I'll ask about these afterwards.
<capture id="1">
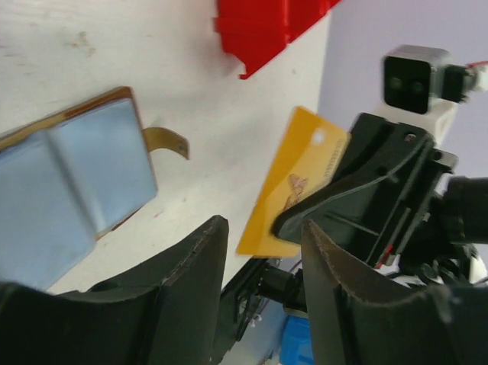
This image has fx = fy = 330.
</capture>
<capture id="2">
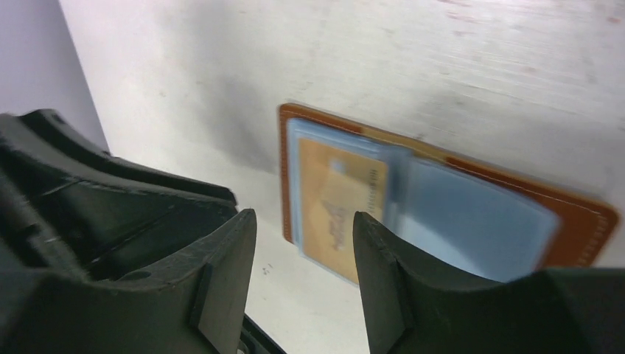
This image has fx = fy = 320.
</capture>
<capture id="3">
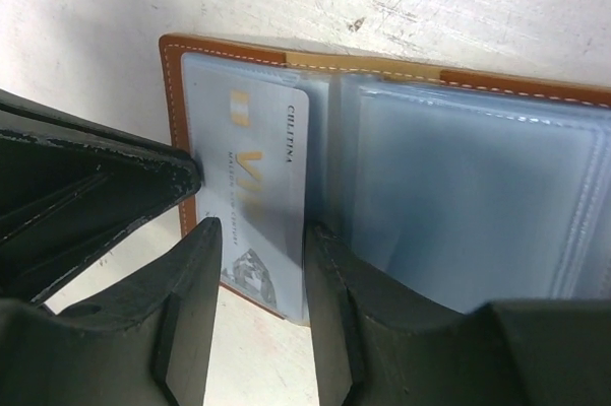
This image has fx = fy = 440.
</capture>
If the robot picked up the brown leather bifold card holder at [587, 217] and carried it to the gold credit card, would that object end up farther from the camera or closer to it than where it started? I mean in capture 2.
Farther.
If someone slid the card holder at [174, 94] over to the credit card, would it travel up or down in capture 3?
Down.
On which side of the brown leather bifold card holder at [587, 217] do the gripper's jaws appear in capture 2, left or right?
Left.
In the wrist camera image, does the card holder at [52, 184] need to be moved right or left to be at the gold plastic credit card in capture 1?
Right.
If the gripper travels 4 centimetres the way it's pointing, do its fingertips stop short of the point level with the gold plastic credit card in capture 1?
Yes.
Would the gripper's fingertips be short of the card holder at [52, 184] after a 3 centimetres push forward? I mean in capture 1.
Yes.
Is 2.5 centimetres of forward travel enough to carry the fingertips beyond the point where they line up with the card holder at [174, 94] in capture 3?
No.
